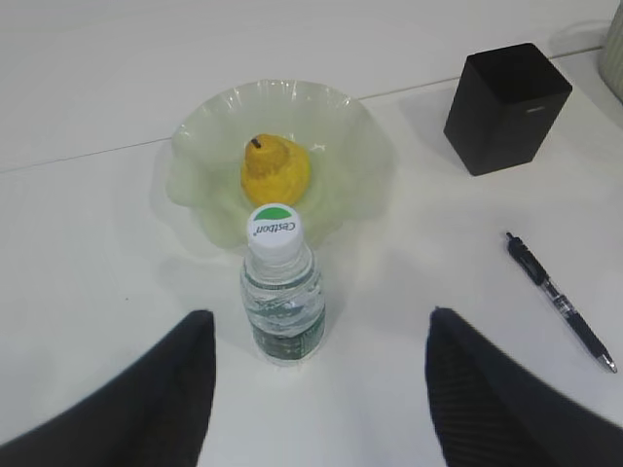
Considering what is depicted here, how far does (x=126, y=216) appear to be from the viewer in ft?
1.61

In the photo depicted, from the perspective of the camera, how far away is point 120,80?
1.990ft

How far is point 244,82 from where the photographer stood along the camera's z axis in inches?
23.64

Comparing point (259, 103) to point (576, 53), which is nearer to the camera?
point (259, 103)

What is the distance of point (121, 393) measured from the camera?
8.0 centimetres

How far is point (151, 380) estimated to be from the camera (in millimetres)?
84

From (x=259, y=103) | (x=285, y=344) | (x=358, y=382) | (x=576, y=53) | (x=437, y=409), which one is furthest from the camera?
(x=576, y=53)

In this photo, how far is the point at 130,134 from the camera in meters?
0.55

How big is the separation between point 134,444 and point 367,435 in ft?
1.10

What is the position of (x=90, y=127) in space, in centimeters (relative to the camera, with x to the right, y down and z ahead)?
(-25.8, -10.3, 56.1)

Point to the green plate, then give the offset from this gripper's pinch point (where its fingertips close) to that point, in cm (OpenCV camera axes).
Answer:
(360, 146), offset (4.7, -10.4, 36.9)

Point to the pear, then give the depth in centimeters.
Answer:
(274, 170), 43.9 centimeters

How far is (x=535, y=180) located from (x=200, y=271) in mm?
359

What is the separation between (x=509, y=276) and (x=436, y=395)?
369mm

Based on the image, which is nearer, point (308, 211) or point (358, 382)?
point (358, 382)

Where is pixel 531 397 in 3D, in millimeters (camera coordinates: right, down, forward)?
(36, 30, 80)

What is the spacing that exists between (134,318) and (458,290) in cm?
29.3

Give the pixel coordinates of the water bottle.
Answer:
(283, 293)

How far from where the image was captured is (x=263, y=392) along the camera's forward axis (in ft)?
1.28

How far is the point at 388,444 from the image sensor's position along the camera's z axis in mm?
367
